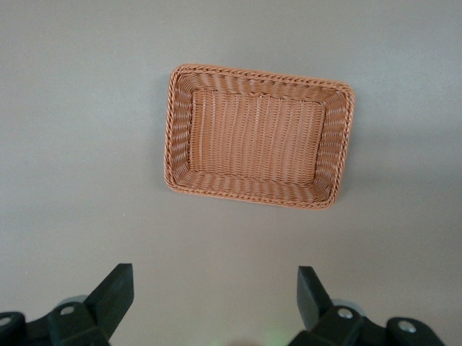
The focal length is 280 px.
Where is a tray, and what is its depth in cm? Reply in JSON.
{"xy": [254, 136], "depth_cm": 58.7}
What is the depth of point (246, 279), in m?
0.657
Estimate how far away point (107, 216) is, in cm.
64.0
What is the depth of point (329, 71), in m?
0.557
